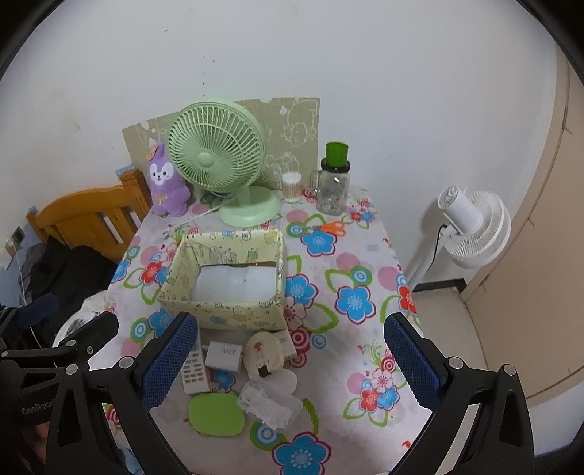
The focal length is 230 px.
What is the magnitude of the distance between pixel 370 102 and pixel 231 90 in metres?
0.371

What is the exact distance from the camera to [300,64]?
41.9 centimetres

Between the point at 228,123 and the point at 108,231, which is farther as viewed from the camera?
the point at 108,231

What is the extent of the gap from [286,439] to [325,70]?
763 millimetres

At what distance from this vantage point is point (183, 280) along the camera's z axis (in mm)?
384

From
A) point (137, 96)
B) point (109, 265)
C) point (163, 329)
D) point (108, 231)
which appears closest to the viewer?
point (163, 329)

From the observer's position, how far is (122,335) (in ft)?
1.162

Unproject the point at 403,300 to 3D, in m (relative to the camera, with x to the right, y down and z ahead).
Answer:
(0.231, 0.102, 0.409)

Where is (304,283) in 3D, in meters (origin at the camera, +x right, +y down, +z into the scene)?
(0.028, 0.067, 0.447)

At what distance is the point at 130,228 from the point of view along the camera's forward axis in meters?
0.721

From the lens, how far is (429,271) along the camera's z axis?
3.659 feet

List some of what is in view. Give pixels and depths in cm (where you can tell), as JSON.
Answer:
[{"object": "white charger block", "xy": [223, 354], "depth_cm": 32.4}, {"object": "yellow patterned box", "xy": [233, 314], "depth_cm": 31.9}, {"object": "white remote", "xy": [193, 369], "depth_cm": 30.8}, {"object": "green flat case", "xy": [215, 415], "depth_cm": 26.8}, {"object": "cream round gadget", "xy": [263, 354], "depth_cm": 32.0}, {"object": "clear plastic case", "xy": [268, 402]}]

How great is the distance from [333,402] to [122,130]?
87.2 centimetres

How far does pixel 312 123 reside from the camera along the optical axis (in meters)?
0.544

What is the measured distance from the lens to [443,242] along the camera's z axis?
0.657 m

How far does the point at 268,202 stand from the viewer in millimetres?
605

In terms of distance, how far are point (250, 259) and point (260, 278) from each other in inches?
1.70

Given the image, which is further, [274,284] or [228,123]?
[274,284]
